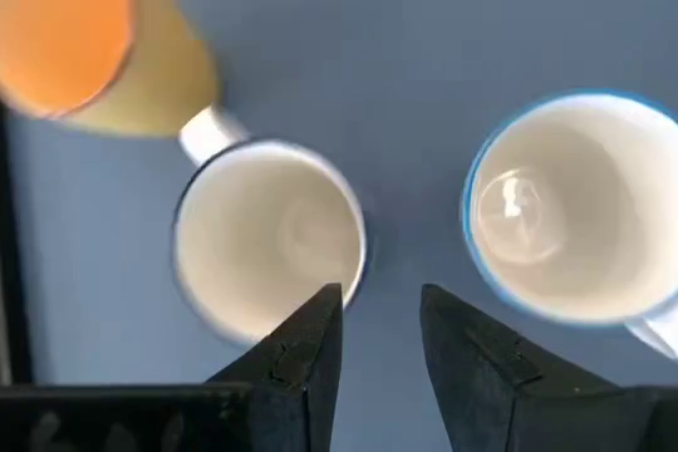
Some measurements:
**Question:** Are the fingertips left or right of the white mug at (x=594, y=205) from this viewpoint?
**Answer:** left

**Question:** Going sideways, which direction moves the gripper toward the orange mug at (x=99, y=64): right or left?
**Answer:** left

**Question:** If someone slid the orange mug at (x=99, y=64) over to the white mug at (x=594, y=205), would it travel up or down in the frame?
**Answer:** down

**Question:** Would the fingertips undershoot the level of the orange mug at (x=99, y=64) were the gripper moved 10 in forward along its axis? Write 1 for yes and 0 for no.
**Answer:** 0

